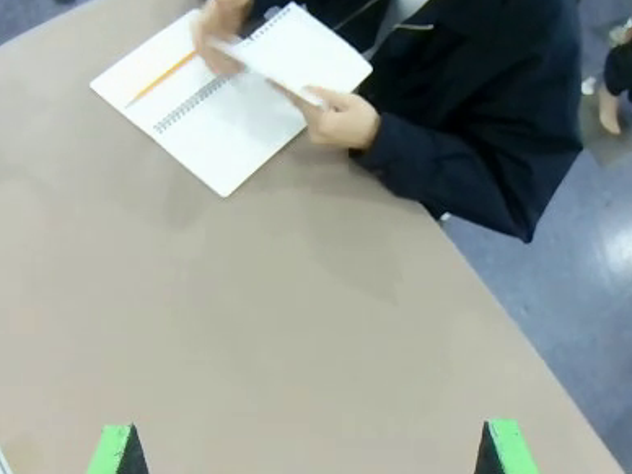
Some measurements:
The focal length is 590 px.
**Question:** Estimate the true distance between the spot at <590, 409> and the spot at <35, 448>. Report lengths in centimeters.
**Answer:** The straight-line distance between the spot at <590, 409> and the spot at <35, 448> is 153 cm.

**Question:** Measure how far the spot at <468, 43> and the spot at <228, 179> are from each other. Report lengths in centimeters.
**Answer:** Measured in 3D, the distance from the spot at <468, 43> to the spot at <228, 179> is 35 cm.

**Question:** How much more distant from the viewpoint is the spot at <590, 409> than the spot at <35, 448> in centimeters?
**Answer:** Relative to the camera, the spot at <590, 409> is deeper than the spot at <35, 448> by 100 cm.

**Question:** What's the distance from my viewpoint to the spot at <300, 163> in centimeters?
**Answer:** From the lens, the spot at <300, 163> is about 77 cm away.

